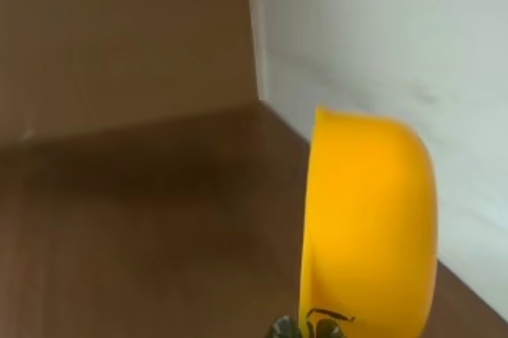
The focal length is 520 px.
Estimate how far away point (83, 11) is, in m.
0.842
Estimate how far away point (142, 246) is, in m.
0.584
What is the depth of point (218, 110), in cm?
97.5
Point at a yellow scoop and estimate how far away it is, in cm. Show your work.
Position in the image: (370, 194)
Edges: (305, 230), (435, 240)
Size in pixels = √((435 - 305)² + (240 - 230)²) = 130 px
True size ≈ 2.6 cm
Depth = focal length · true size / size in pixels = 520 · 2.6 / 130 = 10.4 cm
